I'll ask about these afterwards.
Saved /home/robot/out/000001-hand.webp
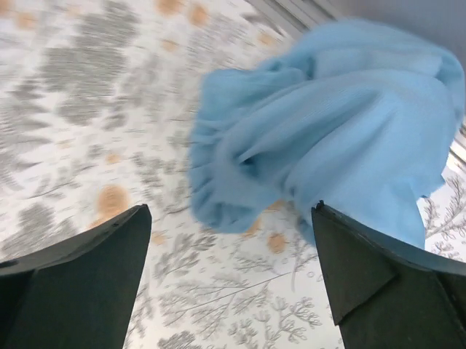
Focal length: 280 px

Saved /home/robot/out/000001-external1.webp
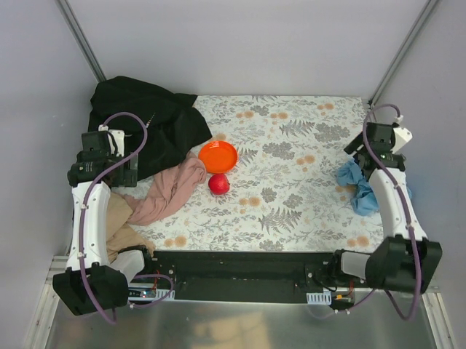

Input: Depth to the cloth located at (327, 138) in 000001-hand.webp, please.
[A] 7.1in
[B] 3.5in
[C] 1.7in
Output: A
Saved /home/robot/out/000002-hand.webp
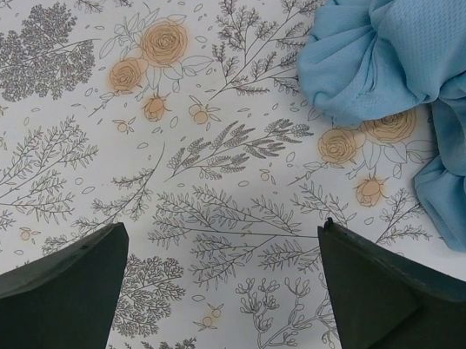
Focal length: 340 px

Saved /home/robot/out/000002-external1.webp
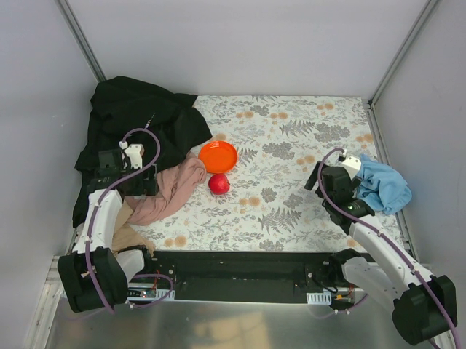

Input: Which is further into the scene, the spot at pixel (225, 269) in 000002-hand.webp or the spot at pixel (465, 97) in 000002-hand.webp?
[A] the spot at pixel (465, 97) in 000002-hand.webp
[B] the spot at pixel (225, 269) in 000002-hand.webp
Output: B
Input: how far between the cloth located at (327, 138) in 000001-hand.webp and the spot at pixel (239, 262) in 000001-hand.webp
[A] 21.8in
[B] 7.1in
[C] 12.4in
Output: B
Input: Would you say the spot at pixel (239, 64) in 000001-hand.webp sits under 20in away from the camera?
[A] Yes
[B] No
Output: A
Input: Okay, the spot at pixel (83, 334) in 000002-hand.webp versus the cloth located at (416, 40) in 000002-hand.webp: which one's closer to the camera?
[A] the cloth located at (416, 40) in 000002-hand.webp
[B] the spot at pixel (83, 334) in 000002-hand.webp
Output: B
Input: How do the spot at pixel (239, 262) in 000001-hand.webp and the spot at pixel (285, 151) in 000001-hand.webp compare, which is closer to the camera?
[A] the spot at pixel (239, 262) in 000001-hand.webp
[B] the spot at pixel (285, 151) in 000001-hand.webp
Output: B
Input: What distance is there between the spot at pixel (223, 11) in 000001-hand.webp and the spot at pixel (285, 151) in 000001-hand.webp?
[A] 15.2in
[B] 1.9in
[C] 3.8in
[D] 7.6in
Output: D
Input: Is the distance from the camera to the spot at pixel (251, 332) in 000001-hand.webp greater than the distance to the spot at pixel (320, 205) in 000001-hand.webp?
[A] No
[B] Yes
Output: B
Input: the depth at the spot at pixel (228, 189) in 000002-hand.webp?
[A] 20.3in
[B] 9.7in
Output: B
